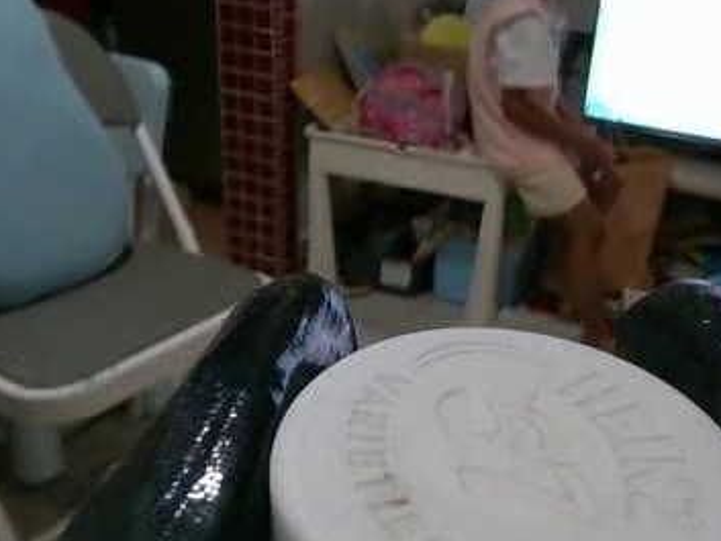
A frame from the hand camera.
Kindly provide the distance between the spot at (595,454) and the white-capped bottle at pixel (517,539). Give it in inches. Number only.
0.4
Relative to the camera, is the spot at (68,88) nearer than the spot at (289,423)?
no
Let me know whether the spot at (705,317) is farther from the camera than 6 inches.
no
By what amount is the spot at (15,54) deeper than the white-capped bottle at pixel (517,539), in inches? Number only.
39.1
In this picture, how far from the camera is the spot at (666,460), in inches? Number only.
2.5
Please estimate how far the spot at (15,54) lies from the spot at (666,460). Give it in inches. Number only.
44.1
